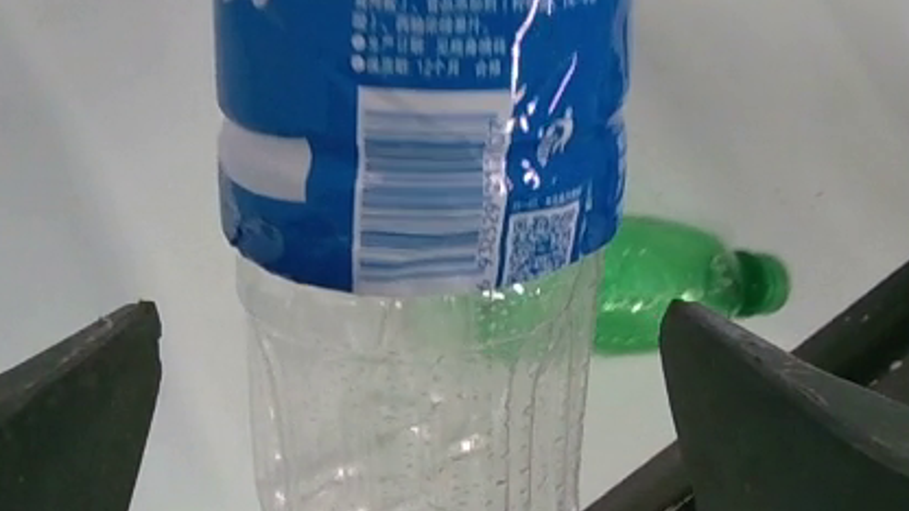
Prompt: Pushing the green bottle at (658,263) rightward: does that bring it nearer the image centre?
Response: No

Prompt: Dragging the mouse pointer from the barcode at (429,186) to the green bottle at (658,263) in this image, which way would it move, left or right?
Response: Right

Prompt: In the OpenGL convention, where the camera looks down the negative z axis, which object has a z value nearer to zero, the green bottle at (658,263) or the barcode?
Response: The barcode

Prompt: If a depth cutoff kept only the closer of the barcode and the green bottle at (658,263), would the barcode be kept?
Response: Yes

